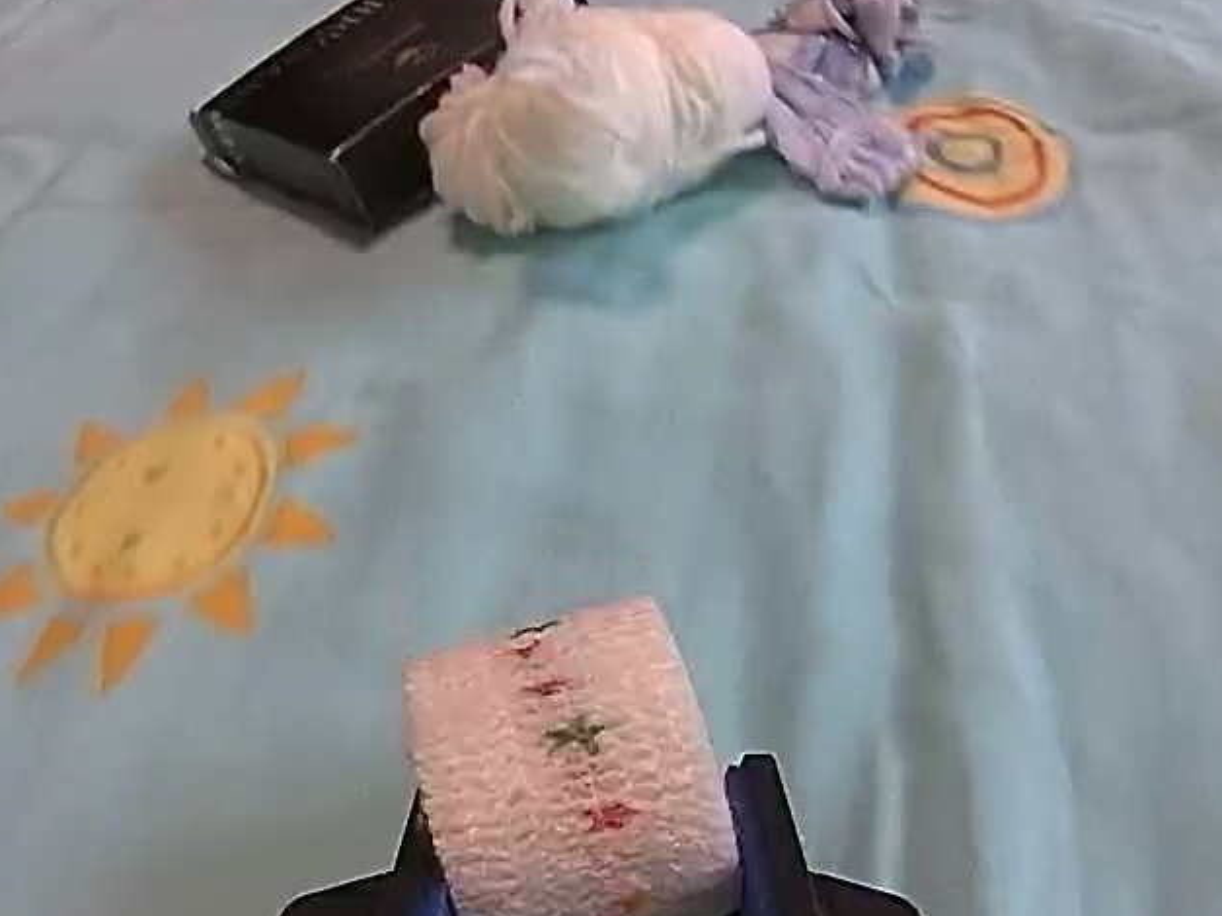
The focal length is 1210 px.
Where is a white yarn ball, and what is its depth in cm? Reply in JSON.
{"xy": [605, 108], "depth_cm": 18.8}
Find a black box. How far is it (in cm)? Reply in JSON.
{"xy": [322, 117], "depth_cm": 24.1}
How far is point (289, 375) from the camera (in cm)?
20.7
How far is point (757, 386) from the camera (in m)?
0.181
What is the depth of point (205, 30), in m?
0.359
